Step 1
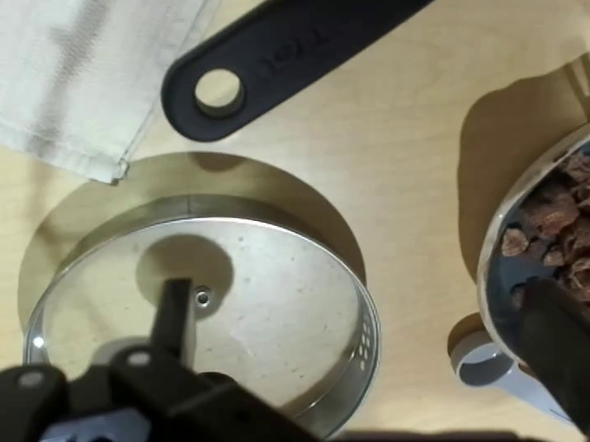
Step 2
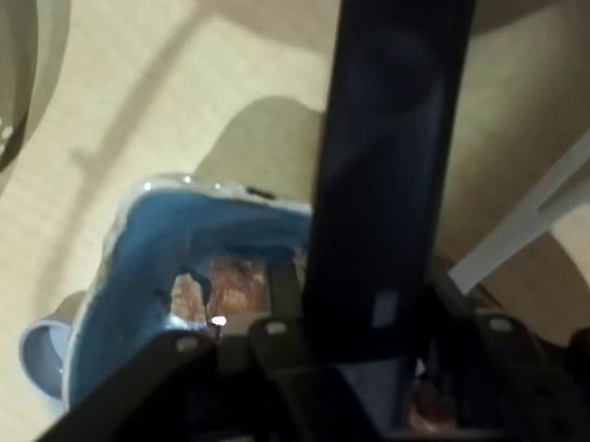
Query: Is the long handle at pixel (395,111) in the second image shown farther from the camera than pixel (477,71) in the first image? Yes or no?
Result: No
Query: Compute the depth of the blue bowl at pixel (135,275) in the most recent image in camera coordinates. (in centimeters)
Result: Roughly 22.1 cm
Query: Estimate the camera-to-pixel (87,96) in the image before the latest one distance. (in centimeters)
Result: Roughly 27.8 cm
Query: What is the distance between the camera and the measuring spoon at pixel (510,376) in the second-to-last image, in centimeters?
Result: Roughly 39.9 cm
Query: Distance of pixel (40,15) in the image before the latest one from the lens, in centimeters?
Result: Roughly 25.8 cm
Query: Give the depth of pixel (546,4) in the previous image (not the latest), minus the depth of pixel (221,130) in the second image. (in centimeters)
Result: 7.8 cm
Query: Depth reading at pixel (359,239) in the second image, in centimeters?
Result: Roughly 14.2 cm
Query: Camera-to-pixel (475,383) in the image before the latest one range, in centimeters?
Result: Roughly 40.1 cm
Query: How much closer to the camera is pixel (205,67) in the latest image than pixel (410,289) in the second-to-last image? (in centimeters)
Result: 15.3 cm
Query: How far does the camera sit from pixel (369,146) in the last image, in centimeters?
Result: Roughly 13.7 cm
